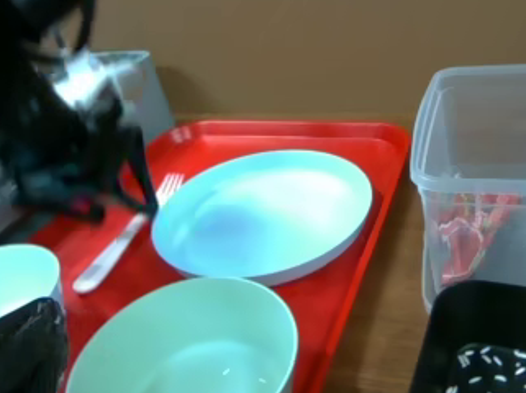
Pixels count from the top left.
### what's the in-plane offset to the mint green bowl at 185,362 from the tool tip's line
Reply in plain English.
Before approaching the mint green bowl, the arm must first move 8.2 centimetres left and 18.8 centimetres down.

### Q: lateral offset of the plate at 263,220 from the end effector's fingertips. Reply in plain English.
The left-right offset of the plate at 263,220 with respect to the end effector is 5.2 centimetres left.

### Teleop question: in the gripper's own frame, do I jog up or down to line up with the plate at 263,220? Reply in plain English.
In the gripper's frame, pointing straight at the plate at 263,220 requires the gripper to move down.

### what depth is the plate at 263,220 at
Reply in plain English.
From the lens, the plate at 263,220 is about 46.0 centimetres away.

